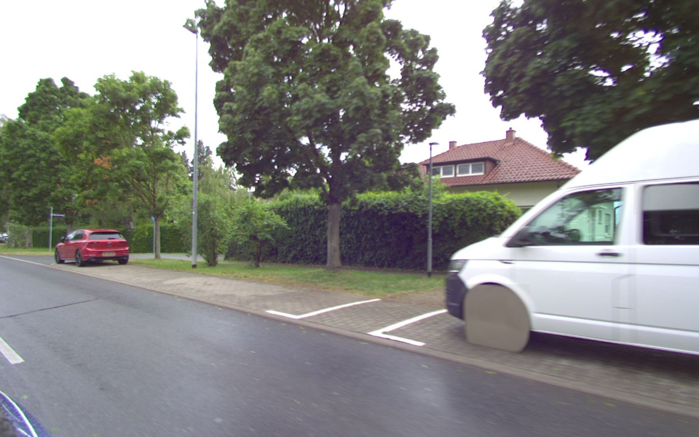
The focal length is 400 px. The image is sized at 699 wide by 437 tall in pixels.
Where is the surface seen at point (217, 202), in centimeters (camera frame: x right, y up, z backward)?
(-518, 61, -1573)

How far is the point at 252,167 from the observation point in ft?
35.7

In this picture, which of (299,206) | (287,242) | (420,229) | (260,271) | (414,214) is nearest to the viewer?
(260,271)

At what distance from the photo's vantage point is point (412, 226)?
48.4 feet

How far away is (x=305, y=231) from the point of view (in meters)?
18.3

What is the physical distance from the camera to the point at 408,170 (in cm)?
1184

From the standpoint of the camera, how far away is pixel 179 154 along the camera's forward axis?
69.5 ft

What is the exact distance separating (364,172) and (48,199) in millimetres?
27568

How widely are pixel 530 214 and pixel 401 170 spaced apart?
7.03 m

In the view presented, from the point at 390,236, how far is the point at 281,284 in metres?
6.03

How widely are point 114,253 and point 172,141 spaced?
314 inches

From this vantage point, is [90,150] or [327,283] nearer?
[327,283]

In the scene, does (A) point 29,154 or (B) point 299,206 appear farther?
(A) point 29,154

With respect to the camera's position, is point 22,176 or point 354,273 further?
point 22,176

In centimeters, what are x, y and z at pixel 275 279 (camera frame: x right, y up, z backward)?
(-208, -168, -1126)

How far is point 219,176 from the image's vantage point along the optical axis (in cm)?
3486

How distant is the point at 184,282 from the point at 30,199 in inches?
948

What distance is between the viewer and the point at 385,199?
50.7 ft

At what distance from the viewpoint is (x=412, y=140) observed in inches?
503

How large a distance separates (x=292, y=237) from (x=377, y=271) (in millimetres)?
5786

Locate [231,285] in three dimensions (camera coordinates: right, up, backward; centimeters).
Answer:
(-297, -164, -1008)

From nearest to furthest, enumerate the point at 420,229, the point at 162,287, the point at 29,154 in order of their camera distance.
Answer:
1. the point at 162,287
2. the point at 420,229
3. the point at 29,154

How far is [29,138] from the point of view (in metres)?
26.7
